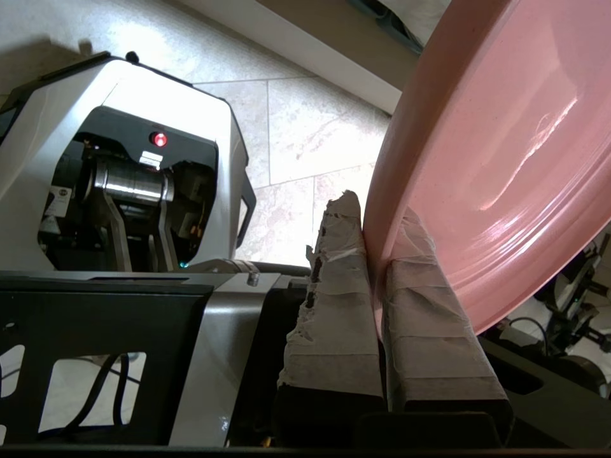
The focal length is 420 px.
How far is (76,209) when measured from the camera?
2.892 feet

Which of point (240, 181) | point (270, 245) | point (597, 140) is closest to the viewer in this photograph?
point (597, 140)

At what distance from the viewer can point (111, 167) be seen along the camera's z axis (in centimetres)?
87.0

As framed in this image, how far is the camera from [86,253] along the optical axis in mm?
872

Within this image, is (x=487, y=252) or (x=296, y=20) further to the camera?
(x=296, y=20)

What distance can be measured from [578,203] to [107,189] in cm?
86.8

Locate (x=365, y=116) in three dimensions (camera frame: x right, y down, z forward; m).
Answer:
(0.218, -0.402, 1.449)

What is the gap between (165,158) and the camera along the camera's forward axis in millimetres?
903

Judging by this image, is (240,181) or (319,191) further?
(319,191)

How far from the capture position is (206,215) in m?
0.996

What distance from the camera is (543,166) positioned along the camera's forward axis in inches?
7.38

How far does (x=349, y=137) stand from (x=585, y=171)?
4.204 ft

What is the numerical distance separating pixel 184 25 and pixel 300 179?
567mm

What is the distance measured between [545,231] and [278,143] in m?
1.147

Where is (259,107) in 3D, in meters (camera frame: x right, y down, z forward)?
(-0.129, -0.356, 1.221)

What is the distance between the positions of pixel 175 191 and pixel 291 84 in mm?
507

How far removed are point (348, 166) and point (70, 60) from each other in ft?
2.901

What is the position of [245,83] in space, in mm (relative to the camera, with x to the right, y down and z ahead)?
(-163, -410, 1169)

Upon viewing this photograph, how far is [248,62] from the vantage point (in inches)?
45.36

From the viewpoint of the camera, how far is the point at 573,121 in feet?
0.587

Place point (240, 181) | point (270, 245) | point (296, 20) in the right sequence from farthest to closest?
point (270, 245) > point (240, 181) > point (296, 20)

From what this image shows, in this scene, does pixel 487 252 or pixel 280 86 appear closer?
pixel 487 252

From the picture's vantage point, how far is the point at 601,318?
10.206 feet
